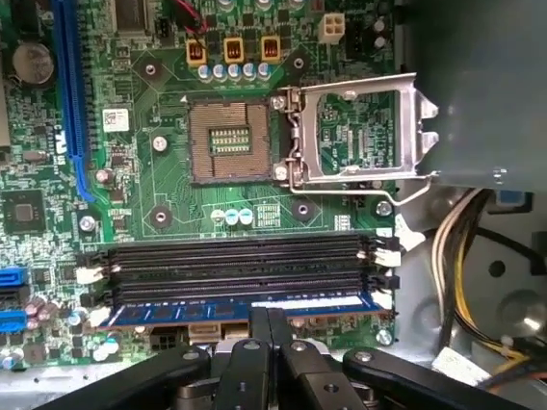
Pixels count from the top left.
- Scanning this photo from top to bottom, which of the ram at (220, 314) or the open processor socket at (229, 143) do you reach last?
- The ram
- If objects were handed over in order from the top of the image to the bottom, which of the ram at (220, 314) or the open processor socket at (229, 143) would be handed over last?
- The ram
